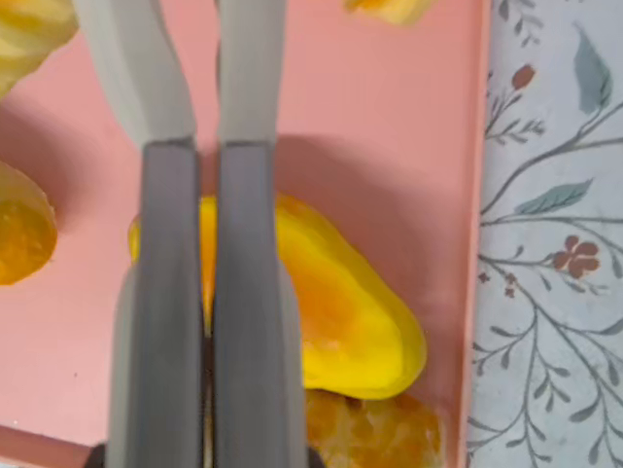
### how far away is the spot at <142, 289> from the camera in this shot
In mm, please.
72 mm

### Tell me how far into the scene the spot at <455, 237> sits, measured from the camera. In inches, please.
11.0 in

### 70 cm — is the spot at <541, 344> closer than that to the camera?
yes

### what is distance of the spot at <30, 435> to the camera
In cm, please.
33.5 cm

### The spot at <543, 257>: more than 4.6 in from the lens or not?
yes

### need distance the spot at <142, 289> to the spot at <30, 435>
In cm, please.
30.5 cm

